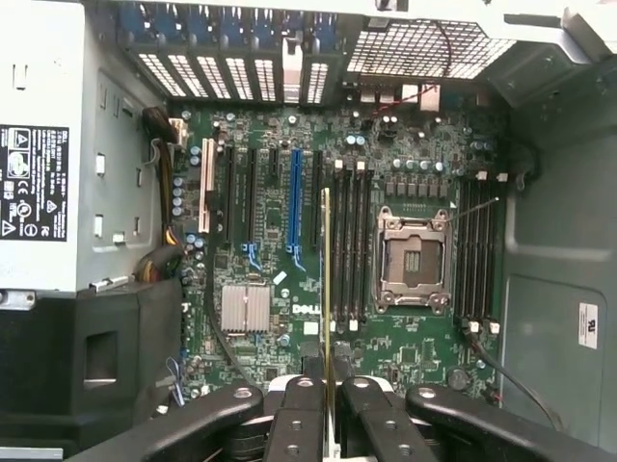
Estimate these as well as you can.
The scene depth at the surface at (278,131) is 365mm.
Between the surface at (555,298) and the surface at (419,283), the nearer to the camera turns out to be the surface at (555,298).
The camera sees the surface at (469,393) at a depth of 375mm.
